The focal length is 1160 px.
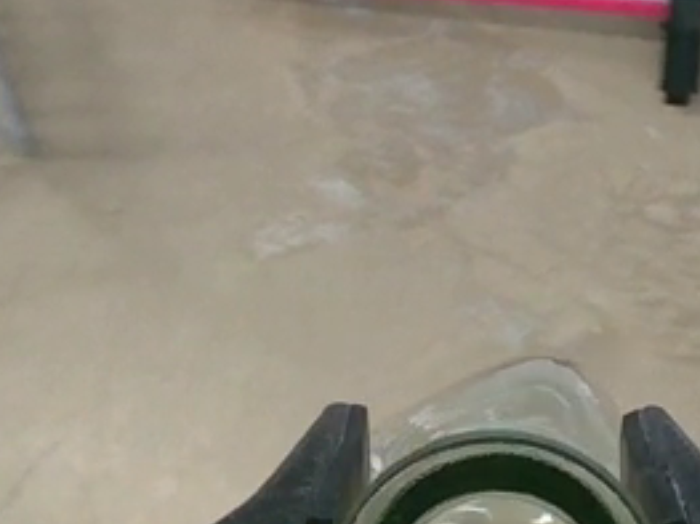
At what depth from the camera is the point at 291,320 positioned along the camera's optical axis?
0.395 m

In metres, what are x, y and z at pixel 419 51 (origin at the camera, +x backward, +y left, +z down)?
(-0.408, -0.026, -0.073)

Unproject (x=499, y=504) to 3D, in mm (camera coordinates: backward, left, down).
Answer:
(-101, -13, 22)

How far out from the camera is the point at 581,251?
38.0cm

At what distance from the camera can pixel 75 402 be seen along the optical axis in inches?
15.91

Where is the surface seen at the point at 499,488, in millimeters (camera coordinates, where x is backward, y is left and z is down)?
(-101, -13, 20)

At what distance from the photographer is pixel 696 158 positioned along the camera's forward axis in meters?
0.379

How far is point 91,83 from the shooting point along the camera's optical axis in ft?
1.411

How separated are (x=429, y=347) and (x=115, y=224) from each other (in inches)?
4.66

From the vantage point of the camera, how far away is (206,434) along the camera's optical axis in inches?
15.46

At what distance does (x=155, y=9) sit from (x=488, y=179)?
0.137 metres

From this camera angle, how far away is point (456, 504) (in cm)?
10.2

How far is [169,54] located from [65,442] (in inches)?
5.52

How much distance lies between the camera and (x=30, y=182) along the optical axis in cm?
42.6

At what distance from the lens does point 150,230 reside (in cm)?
41.3
